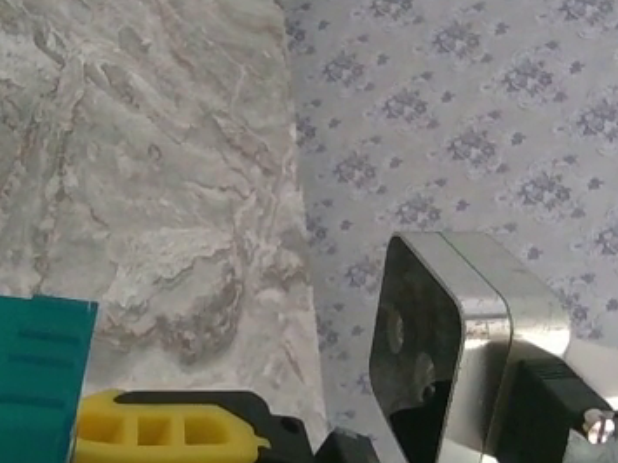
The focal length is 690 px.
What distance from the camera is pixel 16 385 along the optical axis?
0.104 metres

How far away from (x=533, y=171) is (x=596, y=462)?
0.590 metres

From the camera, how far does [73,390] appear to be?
0.347 ft

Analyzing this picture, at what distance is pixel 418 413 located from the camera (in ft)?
0.443

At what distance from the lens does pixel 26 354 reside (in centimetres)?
11.1

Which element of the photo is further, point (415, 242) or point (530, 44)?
point (530, 44)

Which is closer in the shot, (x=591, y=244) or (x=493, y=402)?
(x=493, y=402)

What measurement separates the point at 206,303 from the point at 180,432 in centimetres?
36.1

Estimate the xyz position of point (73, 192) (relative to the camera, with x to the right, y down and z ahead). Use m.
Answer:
(-0.140, -0.023, 0.411)

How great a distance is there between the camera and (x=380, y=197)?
735mm

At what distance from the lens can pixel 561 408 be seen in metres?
0.110

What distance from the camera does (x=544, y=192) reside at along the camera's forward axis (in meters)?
0.661

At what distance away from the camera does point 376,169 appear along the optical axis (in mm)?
740

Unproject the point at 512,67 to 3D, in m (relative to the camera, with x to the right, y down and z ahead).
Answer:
(0.205, -0.165, 0.684)

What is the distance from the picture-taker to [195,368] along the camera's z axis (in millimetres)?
493

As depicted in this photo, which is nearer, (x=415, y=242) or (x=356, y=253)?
(x=415, y=242)

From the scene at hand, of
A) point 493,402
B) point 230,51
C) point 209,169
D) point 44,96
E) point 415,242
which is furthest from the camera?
point 230,51

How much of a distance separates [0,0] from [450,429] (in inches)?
14.33

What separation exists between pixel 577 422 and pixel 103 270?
359 millimetres

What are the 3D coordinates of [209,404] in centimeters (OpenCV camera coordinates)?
(-2.5, 4.3, 17.0)

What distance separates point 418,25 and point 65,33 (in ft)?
1.378

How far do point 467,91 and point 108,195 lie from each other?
1.348 ft

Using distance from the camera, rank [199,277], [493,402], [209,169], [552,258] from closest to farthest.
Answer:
1. [493,402]
2. [199,277]
3. [209,169]
4. [552,258]
